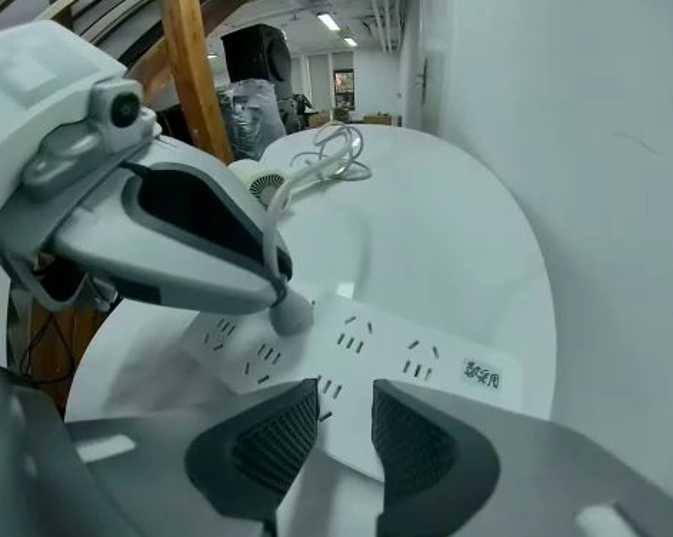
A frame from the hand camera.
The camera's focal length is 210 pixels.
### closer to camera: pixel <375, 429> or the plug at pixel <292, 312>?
pixel <375, 429>

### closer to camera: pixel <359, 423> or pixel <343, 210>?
pixel <359, 423>

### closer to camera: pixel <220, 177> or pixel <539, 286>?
pixel <220, 177>

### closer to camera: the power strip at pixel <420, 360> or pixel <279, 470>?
pixel <279, 470>

